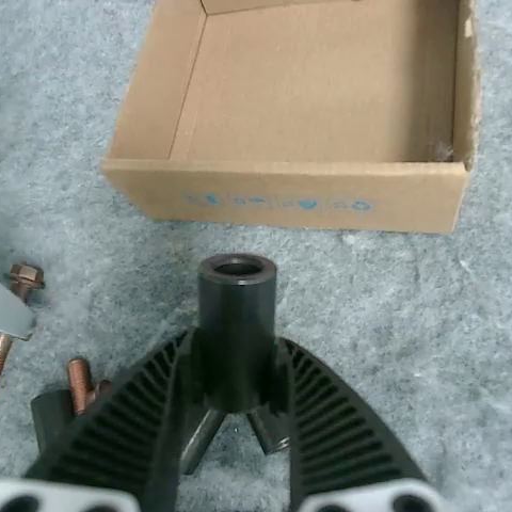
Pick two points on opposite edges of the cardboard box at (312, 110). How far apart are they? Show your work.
Physical span: about 15.2 cm
Endpoints: (124, 104), (477, 117)
Apparent span = sqrt((477 - 124)^2 + (117 - 104)^2) = 353 px
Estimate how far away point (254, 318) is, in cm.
12.0
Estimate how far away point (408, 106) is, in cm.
24.1
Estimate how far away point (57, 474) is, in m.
0.078
